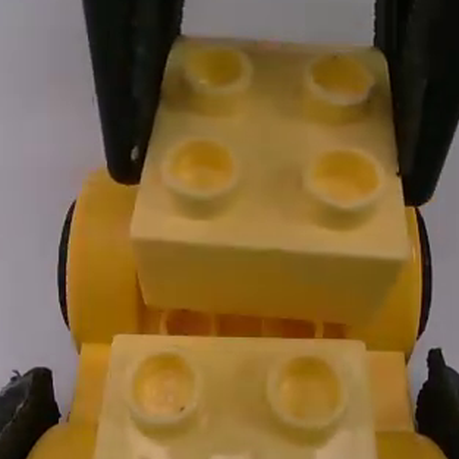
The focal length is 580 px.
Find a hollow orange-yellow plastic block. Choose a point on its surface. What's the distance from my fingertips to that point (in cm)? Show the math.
Where the fingertips would meet: pixel (226, 404), depth: about 9.5 cm
Hollow orange-yellow plastic block: pixel (267, 213), depth: about 6.8 cm
Forward = object depth - fingertip depth = 6.8 - 9.5 = -2.7 cm
Right of the fingertips: about 0.5 cm
Down from the fingertips: about -3.2 cm
Straight-line distance = sqrt(forward^2 + right^2 + down^2) = sqrt((-2.7)^2 + 0.5^2 + (-3.2)^2) = 4.2 cm
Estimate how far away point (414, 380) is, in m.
0.107
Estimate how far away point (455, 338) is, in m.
0.112
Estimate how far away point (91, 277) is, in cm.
8.5
